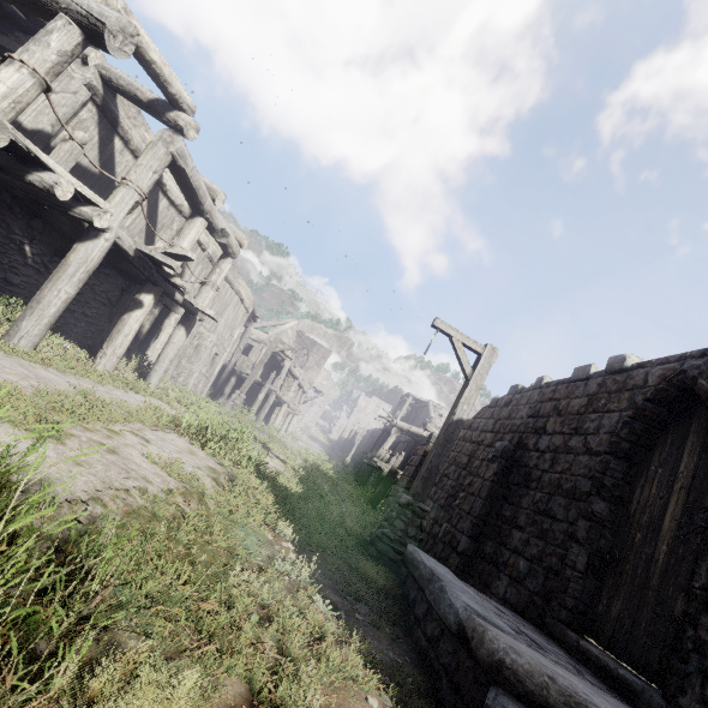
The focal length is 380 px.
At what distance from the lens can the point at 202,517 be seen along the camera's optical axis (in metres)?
3.63

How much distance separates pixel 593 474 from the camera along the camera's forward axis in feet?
21.6

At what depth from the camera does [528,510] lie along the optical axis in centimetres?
764

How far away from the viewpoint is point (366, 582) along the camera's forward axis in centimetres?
544

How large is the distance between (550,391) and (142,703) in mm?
9250

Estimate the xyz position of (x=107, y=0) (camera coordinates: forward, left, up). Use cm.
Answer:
(528, 351, 503)

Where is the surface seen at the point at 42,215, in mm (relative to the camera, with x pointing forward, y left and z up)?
(7468, 6170, 2753)

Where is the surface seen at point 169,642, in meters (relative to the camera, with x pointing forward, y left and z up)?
(2.20, 1.04, -1.62)

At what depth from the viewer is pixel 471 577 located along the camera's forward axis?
26.5 feet

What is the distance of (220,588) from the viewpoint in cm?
294

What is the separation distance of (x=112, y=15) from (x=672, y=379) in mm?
9581

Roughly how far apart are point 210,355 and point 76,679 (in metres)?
18.5

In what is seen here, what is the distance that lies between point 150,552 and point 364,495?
51.3 feet

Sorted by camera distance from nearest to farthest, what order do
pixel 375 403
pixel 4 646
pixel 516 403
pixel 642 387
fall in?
pixel 4 646, pixel 642 387, pixel 516 403, pixel 375 403

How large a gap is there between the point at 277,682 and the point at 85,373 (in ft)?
18.8

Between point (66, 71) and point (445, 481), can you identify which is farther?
point (445, 481)

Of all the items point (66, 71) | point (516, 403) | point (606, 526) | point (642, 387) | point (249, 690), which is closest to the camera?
point (249, 690)

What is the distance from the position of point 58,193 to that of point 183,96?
3.56 meters

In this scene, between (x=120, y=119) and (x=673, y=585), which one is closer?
(x=673, y=585)

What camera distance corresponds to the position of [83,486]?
111 inches

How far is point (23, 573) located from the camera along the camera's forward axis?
168 cm

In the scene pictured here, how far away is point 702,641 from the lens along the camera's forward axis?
159 inches

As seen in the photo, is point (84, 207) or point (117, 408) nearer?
point (117, 408)
